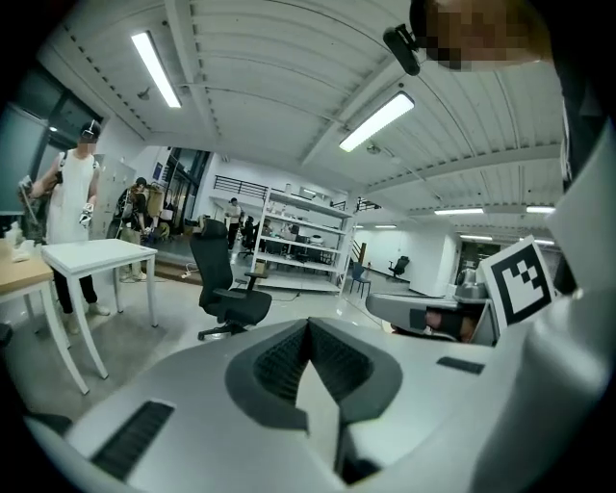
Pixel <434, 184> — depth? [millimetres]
2510 millimetres

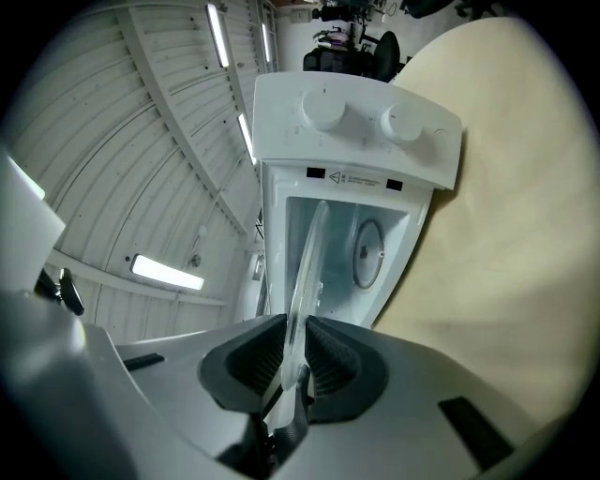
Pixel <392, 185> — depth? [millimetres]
148 millimetres

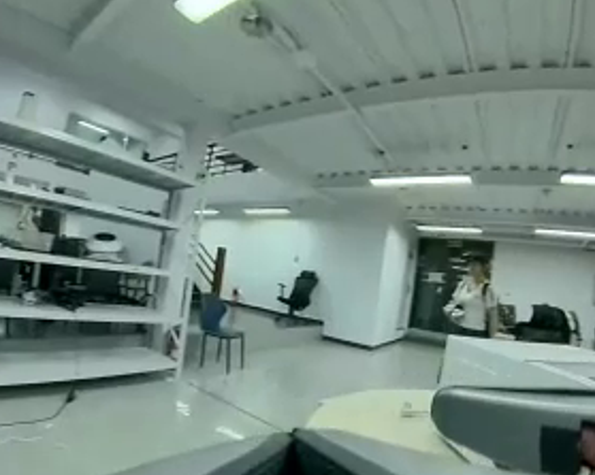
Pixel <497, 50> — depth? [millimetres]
2054 millimetres

